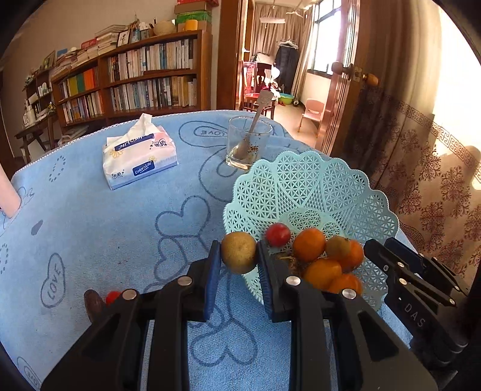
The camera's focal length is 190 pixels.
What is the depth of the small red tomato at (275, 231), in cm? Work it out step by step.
Actual size ≈ 2.7 cm
Edges: (271, 224), (284, 244)
Size in the image = √((284 - 271)² + (244 - 224)²) = 24 px
Distance = focal length · actual size / size in the image = 190 · 2.7 / 24 = 21.4 cm
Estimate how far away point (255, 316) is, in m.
0.153
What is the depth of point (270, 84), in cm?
272.9
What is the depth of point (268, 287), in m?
0.077
